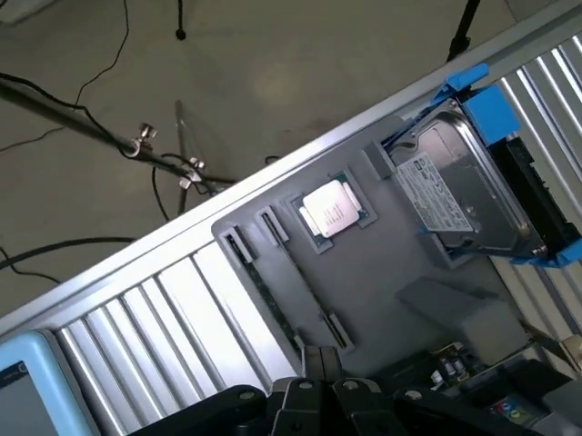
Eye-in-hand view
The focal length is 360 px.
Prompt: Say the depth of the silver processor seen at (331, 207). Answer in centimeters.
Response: approximately 31.7 cm

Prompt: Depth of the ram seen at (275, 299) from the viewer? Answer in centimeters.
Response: approximately 32.8 cm

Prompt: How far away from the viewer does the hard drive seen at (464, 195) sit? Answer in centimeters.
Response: approximately 22.0 cm

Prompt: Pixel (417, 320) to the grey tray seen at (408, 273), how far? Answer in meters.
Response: approximately 0.044 m

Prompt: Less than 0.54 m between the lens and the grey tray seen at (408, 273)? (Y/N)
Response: Y

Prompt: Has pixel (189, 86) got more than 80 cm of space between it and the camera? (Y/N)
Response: Y

